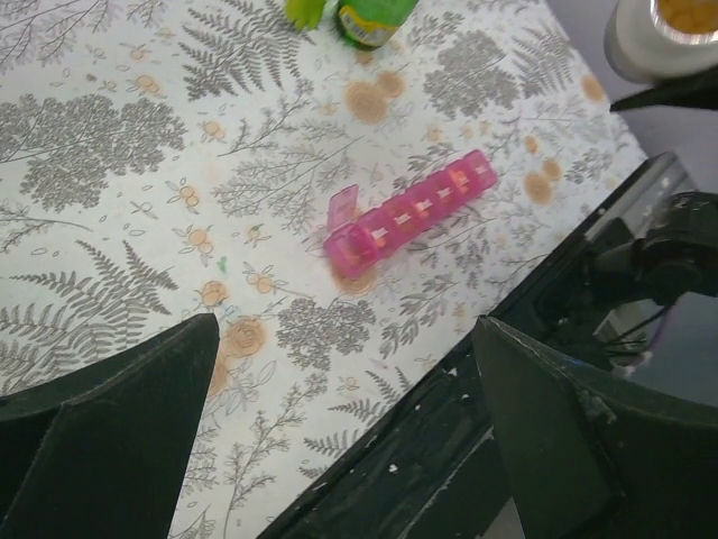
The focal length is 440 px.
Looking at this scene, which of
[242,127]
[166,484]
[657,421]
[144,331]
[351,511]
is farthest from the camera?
[242,127]

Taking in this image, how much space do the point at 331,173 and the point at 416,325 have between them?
0.15 meters

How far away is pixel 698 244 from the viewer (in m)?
0.36

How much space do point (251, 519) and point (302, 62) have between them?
0.38m

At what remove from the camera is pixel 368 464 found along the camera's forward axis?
34.1 cm

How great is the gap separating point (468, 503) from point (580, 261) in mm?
289

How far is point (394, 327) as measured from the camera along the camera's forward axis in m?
0.38

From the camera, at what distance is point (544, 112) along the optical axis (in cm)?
53.6

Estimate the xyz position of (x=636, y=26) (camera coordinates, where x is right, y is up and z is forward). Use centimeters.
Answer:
(11.1, 9.6, 16.8)

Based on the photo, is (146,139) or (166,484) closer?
(166,484)

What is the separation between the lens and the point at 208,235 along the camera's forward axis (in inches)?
13.02

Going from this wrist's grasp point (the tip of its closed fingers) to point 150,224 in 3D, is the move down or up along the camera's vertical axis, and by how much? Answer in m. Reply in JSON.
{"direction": "up", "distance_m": 0.054}

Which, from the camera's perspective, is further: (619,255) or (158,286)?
(619,255)

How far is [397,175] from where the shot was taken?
1.372 feet

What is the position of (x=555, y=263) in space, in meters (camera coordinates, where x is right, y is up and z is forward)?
(0.224, 0.011, 0.477)

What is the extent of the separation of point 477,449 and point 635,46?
31.8 cm

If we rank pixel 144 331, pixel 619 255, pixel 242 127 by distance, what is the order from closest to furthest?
pixel 144 331 → pixel 242 127 → pixel 619 255

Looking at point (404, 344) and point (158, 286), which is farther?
point (404, 344)

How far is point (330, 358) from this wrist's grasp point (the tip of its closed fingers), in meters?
0.20

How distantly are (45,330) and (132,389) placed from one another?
9.17 inches

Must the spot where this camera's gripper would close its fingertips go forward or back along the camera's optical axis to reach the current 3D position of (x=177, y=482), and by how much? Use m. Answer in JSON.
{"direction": "back", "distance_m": 0.032}

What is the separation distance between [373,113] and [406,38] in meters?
0.11

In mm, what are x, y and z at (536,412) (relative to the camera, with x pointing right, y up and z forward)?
(43, -32, 101)

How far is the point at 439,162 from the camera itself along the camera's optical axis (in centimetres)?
44.5

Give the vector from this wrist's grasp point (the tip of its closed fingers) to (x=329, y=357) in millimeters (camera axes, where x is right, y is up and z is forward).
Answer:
(-15, -48, 197)

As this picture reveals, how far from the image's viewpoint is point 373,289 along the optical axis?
0.38 m

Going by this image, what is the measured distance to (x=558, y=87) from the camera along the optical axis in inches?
22.12
